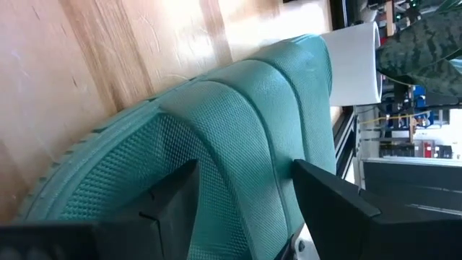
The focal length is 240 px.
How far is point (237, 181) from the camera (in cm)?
9.6
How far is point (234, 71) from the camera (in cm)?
11.2
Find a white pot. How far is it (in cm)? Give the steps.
Location: (351, 42)
Edge pixels: (349, 26), (359, 104)
Apparent size = √((359 − 349)² + (104 − 26)²) = 79 px
Actual size ≈ 9.3 cm
Distance from the camera = focal length × actual size / apparent size = 240 × 9.3 / 79 = 28.3 cm
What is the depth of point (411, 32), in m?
0.24
